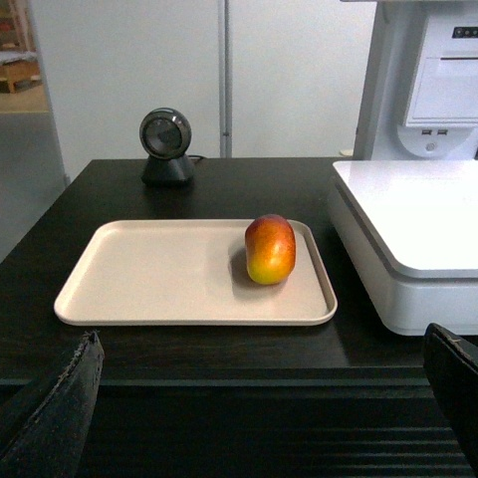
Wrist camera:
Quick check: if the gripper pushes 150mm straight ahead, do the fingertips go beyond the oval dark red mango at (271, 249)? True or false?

false

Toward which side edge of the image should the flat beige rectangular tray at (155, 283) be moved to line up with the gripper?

right

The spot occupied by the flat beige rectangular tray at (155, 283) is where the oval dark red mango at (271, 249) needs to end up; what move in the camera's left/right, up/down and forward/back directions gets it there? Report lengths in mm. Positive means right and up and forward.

(-134, -40, 29)

